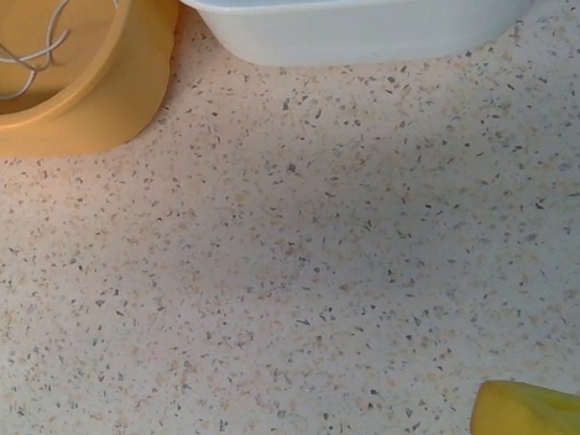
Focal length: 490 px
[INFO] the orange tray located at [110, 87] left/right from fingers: left: 4.7 cm
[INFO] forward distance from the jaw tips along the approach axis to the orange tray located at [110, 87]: 12.8 cm
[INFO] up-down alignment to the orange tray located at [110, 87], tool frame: up: 3.8 cm
